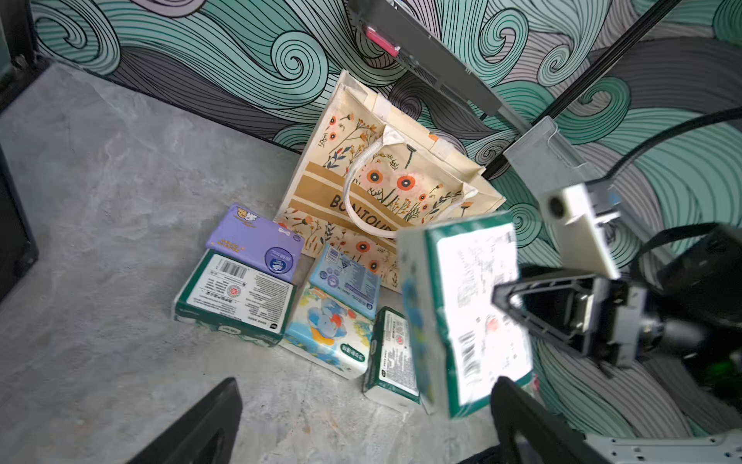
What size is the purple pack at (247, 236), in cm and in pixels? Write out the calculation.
Physical size ≈ 13.1 cm
Opposite edges: (219, 224), (298, 258)
Size in the image = √((298 - 219)² + (258 - 224)²) = 86 px
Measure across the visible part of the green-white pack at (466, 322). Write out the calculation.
Physical size ≈ 13.8 cm
Opposite edges: (452, 220), (478, 409)
Size in the image = √((478 - 452)² + (409 - 220)²) = 191 px
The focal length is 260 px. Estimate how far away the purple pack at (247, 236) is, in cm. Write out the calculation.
Depth = focal length · physical size / size in the image = 260 · 13.1 / 86 = 39.6 cm
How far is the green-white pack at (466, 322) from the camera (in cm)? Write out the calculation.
Depth = focal length · physical size / size in the image = 260 · 13.8 / 191 = 18.8 cm
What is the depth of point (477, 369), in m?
0.201
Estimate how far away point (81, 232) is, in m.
0.348
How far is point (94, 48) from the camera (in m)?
0.502
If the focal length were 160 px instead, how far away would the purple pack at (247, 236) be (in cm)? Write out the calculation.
Depth = focal length · physical size / size in the image = 160 · 13.1 / 86 = 24.4 cm
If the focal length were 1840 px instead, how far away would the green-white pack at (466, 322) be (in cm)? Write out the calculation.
Depth = focal length · physical size / size in the image = 1840 · 13.8 / 191 = 132.9 cm
